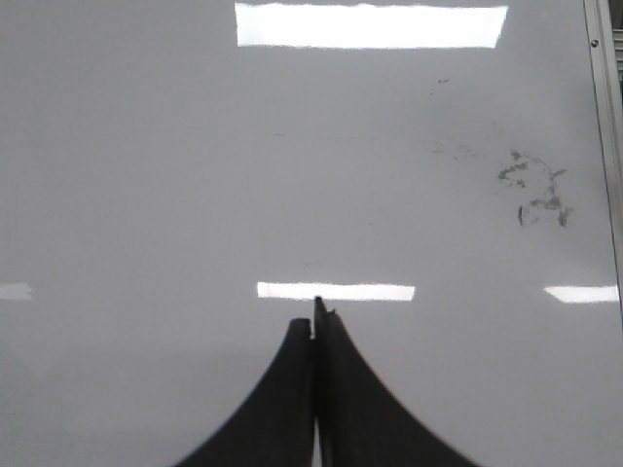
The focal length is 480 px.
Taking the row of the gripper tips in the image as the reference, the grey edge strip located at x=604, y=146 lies above it.
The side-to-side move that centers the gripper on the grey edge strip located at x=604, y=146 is 0.22 m right.
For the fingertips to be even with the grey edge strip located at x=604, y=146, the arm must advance 0.27 m.
